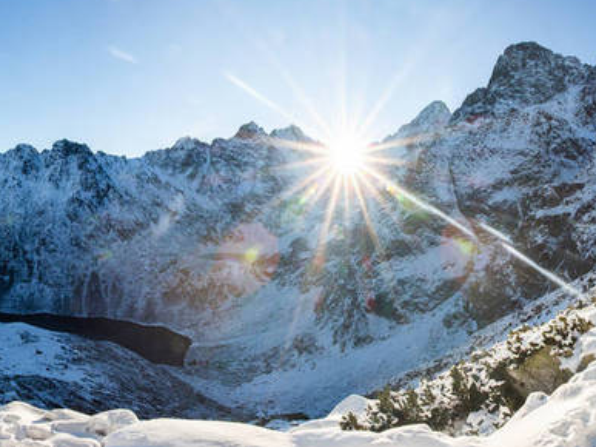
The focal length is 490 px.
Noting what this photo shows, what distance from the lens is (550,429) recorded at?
845 centimetres

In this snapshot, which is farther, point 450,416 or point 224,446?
point 450,416

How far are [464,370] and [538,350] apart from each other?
15.1 ft

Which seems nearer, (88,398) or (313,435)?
(313,435)

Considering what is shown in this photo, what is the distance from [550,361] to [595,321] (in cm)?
236

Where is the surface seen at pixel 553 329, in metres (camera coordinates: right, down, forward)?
(8.18, 3.36, 15.60)

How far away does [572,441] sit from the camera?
791 cm

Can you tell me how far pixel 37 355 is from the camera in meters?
50.4

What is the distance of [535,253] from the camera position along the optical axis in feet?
248

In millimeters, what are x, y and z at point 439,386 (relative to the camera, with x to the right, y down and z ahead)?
(5417, 6164, 18702)

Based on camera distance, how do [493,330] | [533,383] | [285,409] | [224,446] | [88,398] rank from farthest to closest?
[285,409]
[493,330]
[88,398]
[533,383]
[224,446]

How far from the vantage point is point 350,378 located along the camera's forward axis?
73.4 meters

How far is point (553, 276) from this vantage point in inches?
2725

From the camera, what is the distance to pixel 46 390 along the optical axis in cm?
4103

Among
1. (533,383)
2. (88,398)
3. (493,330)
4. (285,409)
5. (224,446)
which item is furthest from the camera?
(285,409)

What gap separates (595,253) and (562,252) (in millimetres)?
7517

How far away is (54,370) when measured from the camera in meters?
47.8

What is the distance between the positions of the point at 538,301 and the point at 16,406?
59.6 metres

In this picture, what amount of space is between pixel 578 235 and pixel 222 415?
2198 inches

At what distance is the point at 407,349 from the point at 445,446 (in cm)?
6984

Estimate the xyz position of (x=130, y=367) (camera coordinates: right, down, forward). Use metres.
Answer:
(-21.62, 18.61, 64.66)

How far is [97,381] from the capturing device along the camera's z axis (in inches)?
1998

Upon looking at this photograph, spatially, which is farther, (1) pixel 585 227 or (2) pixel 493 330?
(1) pixel 585 227
